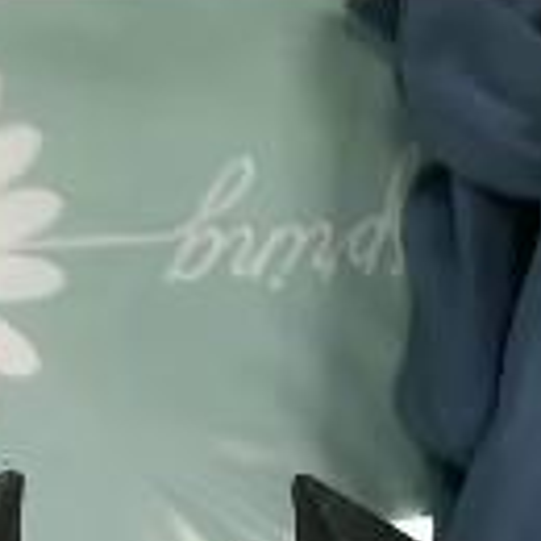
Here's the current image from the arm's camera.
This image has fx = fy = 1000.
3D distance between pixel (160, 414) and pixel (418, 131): 0.124 m
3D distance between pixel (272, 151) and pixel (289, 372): 0.071 m
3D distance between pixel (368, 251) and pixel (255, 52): 0.076 m
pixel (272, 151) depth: 0.315 m
